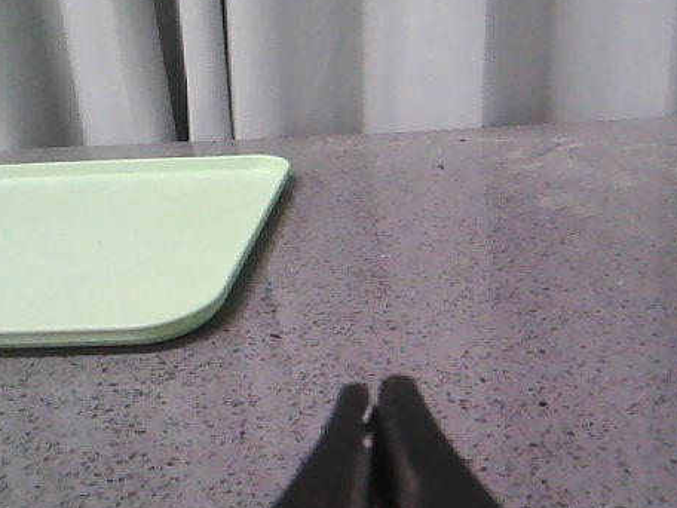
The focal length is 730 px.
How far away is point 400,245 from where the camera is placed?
418 millimetres

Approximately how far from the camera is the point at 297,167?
0.580m

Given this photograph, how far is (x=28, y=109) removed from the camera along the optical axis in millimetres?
707

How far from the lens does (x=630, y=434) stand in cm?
25.2

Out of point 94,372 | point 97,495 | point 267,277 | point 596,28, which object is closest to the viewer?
point 97,495

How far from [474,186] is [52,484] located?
13.17 inches

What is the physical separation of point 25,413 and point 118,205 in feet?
0.794

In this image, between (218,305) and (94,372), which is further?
(218,305)

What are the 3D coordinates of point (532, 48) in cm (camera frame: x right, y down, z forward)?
(17.2, -18.3, 64.1)

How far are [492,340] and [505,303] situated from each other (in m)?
0.035

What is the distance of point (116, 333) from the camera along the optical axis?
12.99 inches

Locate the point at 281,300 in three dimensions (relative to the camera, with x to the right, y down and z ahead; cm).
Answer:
(-2.8, 2.3, 36.8)

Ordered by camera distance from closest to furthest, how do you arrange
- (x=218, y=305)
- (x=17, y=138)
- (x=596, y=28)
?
(x=218, y=305) < (x=596, y=28) < (x=17, y=138)

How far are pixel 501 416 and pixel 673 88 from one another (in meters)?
0.474

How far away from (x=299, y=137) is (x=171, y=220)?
8.44 inches

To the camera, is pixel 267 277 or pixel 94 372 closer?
pixel 94 372

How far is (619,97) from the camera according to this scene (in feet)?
2.106

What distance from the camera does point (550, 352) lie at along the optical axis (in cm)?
30.2

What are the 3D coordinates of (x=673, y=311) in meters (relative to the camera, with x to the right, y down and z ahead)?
(0.151, 0.026, 0.325)

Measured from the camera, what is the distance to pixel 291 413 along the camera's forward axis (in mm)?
281

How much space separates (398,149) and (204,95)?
19.1 cm

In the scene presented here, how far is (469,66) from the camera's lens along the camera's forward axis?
24.93 inches
